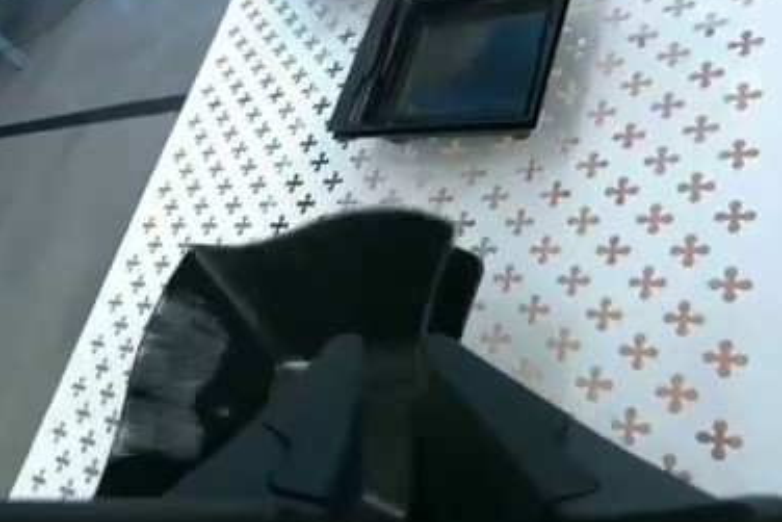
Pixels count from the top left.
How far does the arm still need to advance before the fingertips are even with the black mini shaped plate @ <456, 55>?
107 mm more.
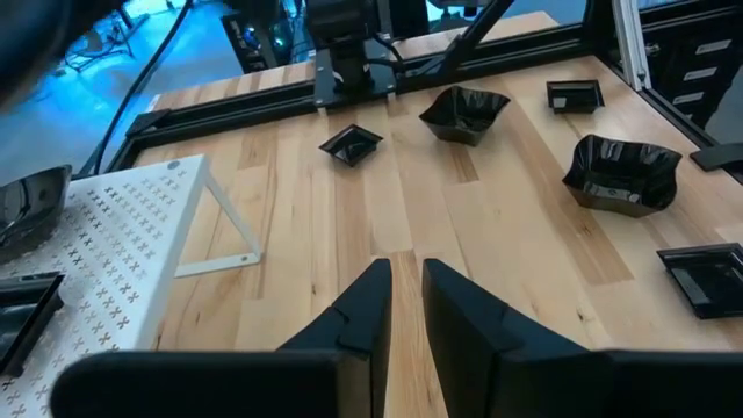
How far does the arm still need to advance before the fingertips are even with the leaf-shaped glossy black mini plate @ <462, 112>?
413 mm more.
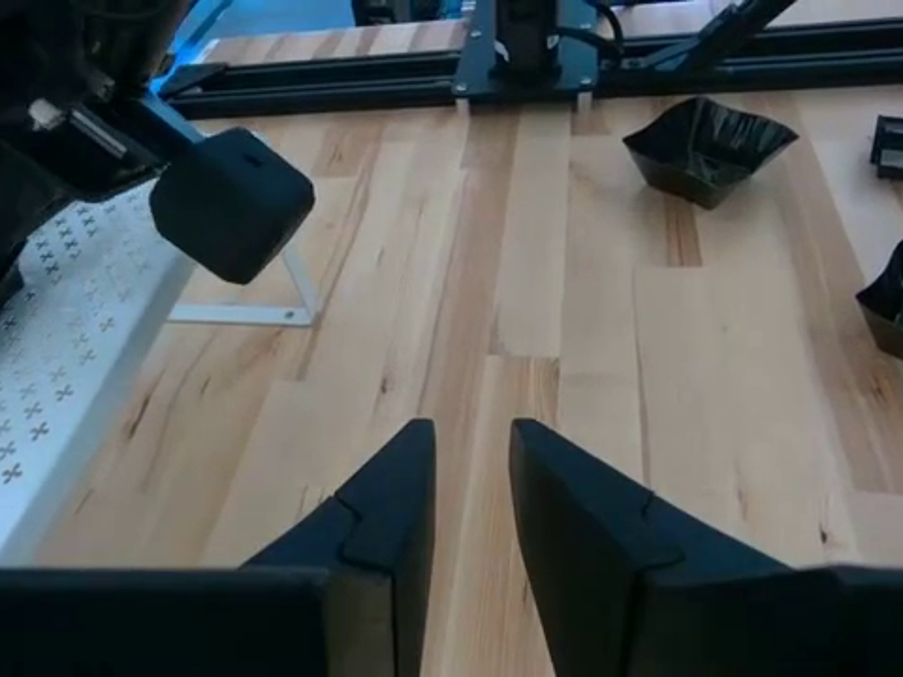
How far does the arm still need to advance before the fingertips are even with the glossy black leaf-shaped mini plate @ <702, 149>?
380 mm more.
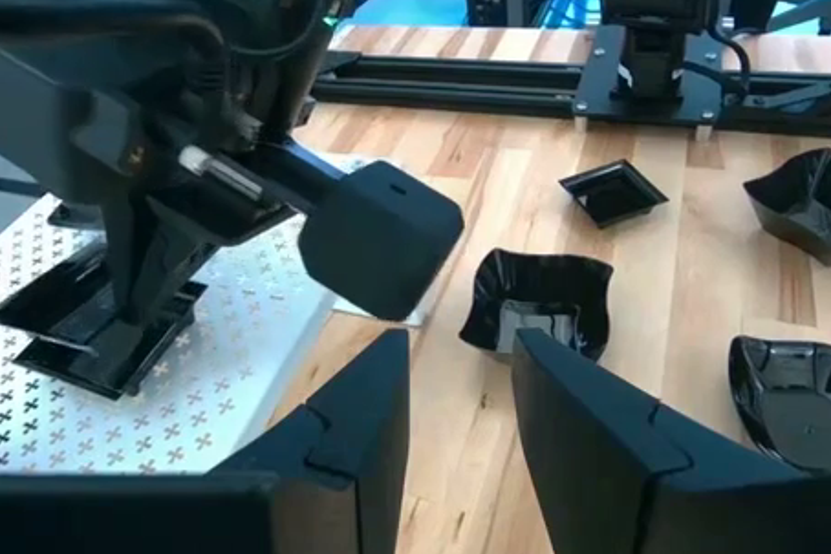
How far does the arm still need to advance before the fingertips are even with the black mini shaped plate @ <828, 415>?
171 mm more.
